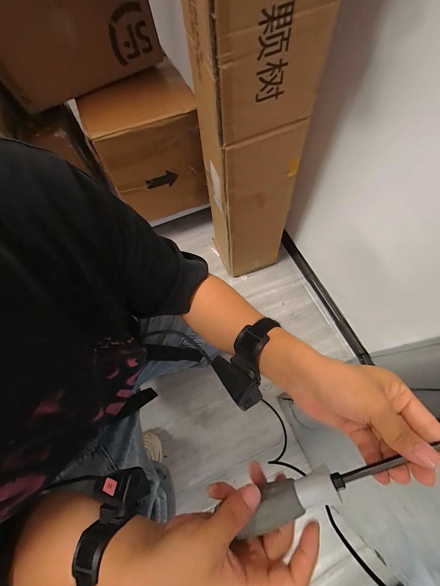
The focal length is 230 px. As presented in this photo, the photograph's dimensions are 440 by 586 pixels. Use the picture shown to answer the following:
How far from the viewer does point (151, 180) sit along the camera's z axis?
2.415ft

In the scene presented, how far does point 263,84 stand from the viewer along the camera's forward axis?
1.276 ft

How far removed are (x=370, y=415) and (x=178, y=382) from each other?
0.722 m

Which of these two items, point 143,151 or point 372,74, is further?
point 143,151

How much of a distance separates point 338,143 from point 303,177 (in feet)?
0.440

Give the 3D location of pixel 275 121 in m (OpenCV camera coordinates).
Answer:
(0.107, -0.332, 0.449)

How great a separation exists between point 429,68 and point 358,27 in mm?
179

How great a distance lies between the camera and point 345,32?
36.3 cm

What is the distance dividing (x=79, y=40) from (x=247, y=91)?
1.599ft

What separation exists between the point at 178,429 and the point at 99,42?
1080 mm

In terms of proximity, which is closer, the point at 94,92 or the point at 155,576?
the point at 155,576

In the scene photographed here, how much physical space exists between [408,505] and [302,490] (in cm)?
21.4

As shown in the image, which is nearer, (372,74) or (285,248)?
(372,74)

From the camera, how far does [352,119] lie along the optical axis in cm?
53.5

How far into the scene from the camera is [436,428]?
190mm

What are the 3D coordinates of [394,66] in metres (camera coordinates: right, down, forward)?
(0.319, -0.415, 0.424)

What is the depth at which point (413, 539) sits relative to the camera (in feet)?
1.042

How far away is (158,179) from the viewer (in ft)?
2.428

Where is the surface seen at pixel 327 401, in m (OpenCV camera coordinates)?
(0.096, 0.097, 0.208)

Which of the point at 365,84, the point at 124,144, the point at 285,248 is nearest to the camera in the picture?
the point at 365,84

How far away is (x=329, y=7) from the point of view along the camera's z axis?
327 mm

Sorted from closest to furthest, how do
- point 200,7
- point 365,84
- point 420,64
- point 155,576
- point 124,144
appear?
point 155,576 → point 200,7 → point 420,64 → point 365,84 → point 124,144

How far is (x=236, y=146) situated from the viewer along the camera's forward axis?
458mm
